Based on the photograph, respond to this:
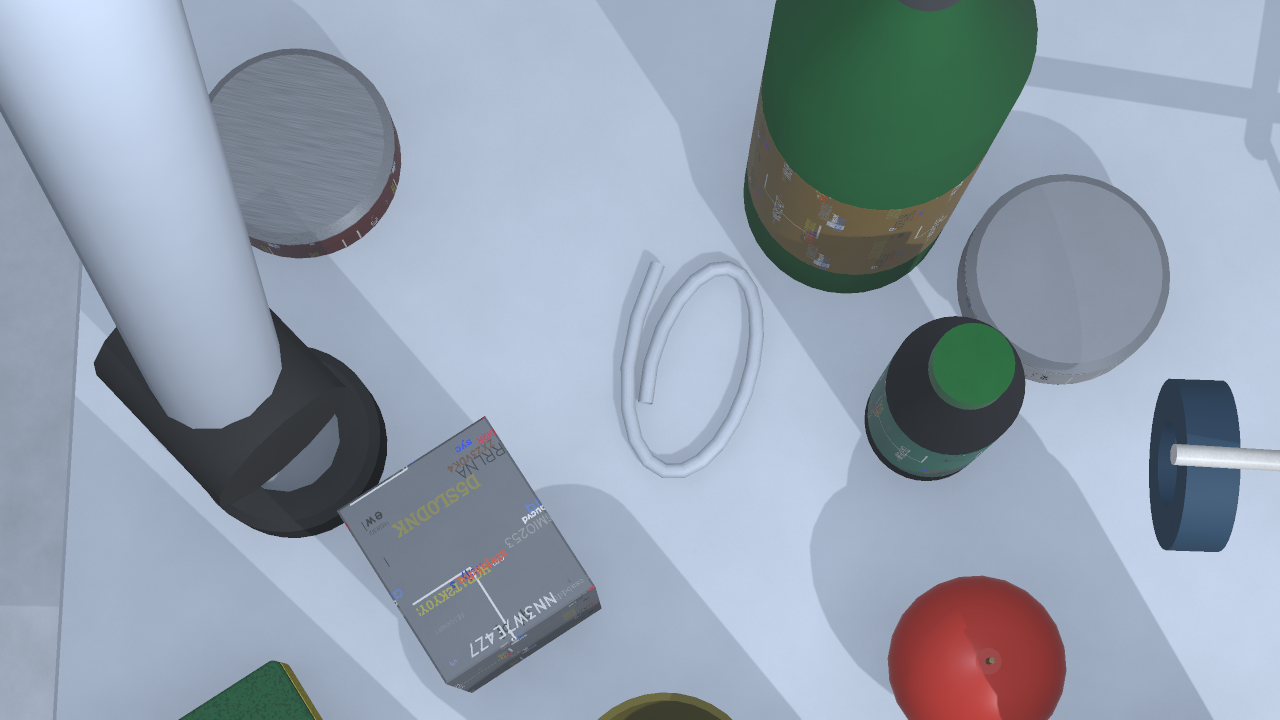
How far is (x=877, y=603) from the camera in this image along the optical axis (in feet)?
3.182

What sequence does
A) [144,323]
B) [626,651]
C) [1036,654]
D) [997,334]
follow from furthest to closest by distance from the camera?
[626,651], [1036,654], [997,334], [144,323]

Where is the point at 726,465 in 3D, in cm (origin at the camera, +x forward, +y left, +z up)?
(98.0, -3.7, -4.5)

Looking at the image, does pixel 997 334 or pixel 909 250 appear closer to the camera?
pixel 997 334

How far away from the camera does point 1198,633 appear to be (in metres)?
0.968

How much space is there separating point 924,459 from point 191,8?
37.7 cm

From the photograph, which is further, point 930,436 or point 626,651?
point 626,651

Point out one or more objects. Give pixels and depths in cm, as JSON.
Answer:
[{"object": "can", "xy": [306, 150], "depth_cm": 96.7}]

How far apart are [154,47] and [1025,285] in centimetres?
54.9

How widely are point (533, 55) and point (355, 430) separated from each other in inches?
7.36

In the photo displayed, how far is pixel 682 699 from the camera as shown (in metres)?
0.882

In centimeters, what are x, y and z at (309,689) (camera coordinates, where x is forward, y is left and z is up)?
(96.4, 13.8, -13.7)

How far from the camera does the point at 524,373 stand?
0.986 metres

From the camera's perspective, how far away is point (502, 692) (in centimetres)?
96.4

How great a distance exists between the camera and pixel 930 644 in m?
0.908

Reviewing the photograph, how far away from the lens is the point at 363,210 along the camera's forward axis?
3.166ft

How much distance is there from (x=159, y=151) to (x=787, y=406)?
49.9 cm

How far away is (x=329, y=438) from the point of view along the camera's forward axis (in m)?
0.920
